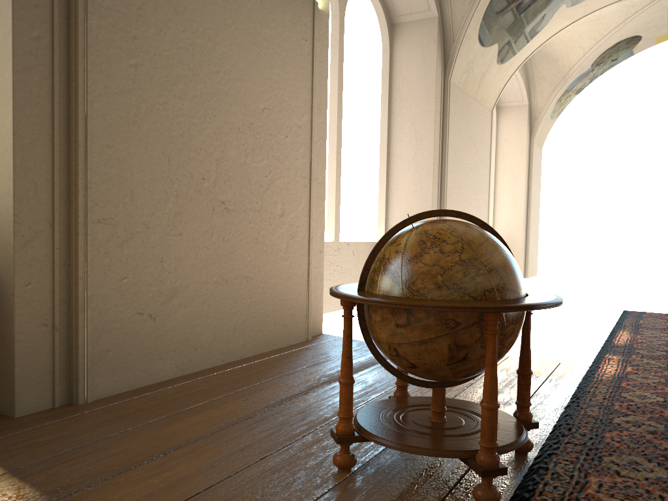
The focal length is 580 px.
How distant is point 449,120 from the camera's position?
10.9m

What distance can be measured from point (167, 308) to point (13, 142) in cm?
178

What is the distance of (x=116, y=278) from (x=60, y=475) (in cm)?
177

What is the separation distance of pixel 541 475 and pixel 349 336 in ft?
4.16

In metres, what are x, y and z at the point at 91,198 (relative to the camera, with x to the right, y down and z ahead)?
(-1.77, -0.46, 4.23)

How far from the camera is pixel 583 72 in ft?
55.5

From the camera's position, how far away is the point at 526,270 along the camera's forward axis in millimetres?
17860

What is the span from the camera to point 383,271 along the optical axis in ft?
9.98

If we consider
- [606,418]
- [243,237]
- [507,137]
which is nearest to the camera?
[606,418]

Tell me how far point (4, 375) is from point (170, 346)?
1341 mm

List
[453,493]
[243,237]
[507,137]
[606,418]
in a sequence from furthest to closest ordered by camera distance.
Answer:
[507,137], [243,237], [606,418], [453,493]

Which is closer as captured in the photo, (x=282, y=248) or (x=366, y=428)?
(x=366, y=428)

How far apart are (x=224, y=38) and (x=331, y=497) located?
426 cm

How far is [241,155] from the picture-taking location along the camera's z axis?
5.70 m

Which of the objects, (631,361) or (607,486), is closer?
(607,486)

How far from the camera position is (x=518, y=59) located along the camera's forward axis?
43.2ft

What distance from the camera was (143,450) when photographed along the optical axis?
3383mm

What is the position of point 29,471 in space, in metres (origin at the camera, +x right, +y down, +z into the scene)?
(-1.61, 1.11, 3.05)

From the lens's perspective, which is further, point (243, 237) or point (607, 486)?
point (243, 237)

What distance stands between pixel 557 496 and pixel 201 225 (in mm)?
3649

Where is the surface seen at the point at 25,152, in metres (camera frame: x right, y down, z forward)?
(-2.07, -0.73, 3.88)

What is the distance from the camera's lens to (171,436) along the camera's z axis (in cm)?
363

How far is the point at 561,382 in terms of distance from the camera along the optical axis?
5177mm
